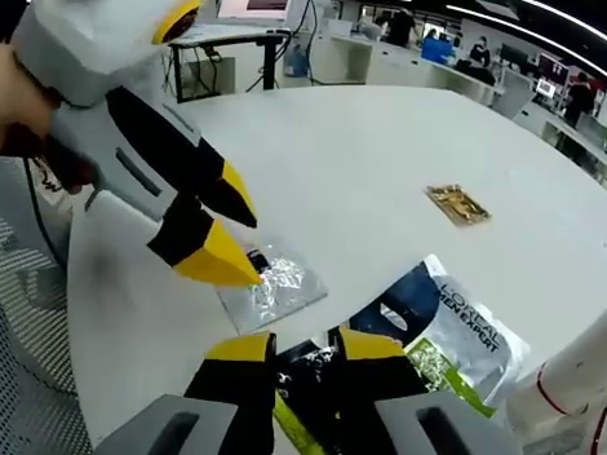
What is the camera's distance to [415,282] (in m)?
0.183

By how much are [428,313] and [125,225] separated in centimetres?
24.8

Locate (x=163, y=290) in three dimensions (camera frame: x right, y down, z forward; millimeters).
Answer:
(-94, 43, 164)

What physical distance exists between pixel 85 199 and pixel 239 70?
1.775m

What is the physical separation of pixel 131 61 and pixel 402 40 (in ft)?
14.476

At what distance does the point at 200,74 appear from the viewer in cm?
155.3

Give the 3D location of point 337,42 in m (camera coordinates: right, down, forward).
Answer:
(0.447, -2.405, 2.953)

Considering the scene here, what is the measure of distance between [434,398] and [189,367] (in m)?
0.127

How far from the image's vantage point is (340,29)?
2.832 meters

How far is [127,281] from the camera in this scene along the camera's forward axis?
0.538ft

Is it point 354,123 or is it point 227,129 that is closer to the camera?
point 227,129

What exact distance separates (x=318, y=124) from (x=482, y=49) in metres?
5.232

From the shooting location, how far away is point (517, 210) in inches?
10.98

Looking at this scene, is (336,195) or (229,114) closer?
(336,195)

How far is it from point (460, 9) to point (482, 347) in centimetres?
593.2

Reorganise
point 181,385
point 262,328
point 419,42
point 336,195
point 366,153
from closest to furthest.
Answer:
1. point 181,385
2. point 262,328
3. point 336,195
4. point 366,153
5. point 419,42

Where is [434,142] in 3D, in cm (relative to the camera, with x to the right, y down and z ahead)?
(21.7, -13.7, 40.0)

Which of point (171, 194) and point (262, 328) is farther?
point (262, 328)

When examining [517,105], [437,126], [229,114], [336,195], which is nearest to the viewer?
[336,195]

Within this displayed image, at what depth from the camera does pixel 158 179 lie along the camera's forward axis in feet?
0.364

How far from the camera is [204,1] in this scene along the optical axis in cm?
8.3

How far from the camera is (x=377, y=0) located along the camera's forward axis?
386.4 centimetres

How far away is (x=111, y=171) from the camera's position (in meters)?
0.090
